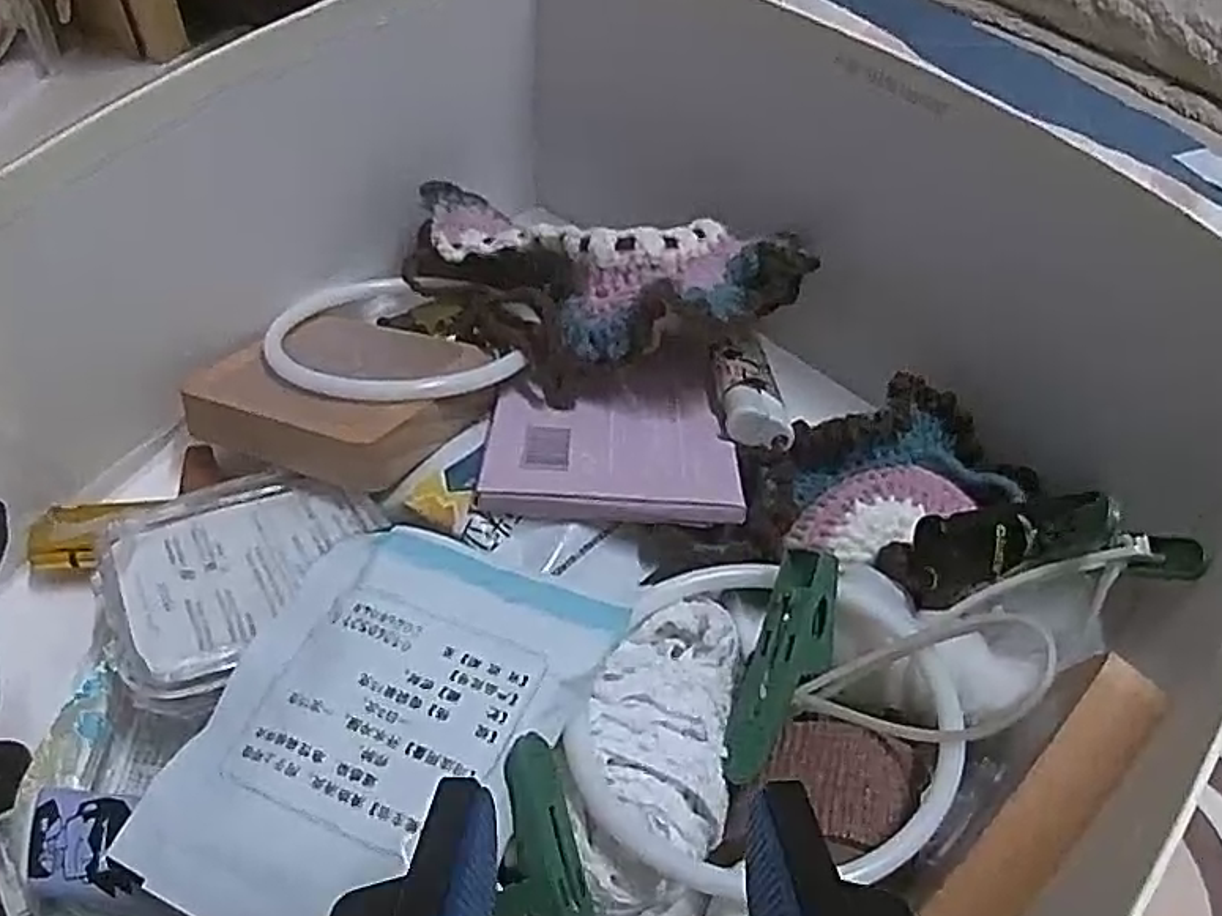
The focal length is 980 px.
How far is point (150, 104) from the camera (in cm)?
20.2
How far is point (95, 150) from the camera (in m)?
0.197
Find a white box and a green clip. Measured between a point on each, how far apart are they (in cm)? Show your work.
White box: pixel (934, 141), depth ~ 22.7 cm
Green clip: pixel (784, 645), depth ~ 20.7 cm
Gap in the image plane ~ 13.5 cm
Depth gap = 22.7 - 20.7 = 2.0 cm
Total distance = sqrt(gap in the image plane**2 + depth gap**2) = sqrt(13.5**2 + 2.0**2) = 13.6 cm
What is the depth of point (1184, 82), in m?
0.452
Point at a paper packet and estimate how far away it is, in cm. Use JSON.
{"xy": [398, 692], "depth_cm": 18.1}
